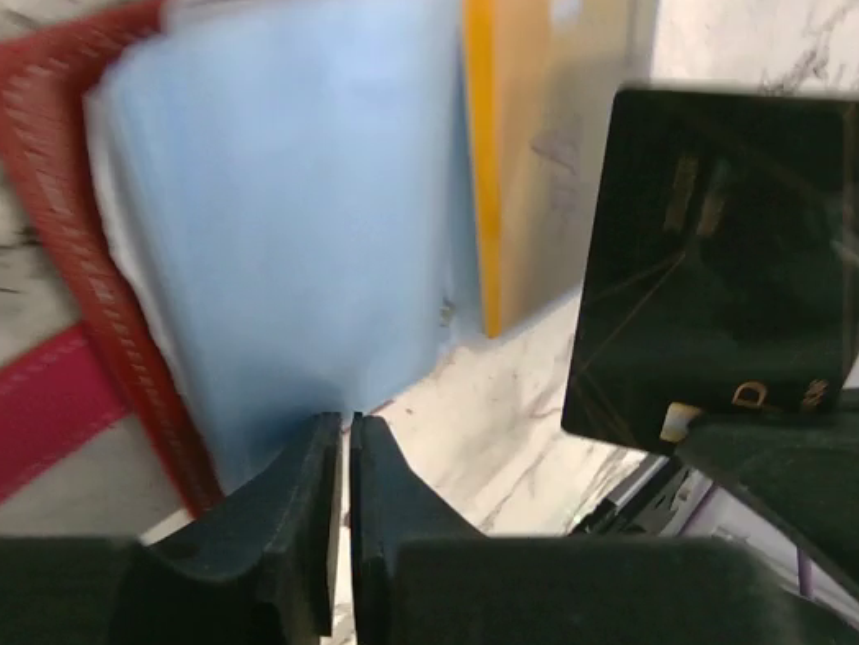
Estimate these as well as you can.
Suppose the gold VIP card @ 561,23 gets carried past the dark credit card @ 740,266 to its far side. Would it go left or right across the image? right
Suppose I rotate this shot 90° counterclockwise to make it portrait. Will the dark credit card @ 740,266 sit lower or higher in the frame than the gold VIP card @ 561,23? higher
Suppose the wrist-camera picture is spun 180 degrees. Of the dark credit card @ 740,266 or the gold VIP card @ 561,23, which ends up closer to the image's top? the dark credit card
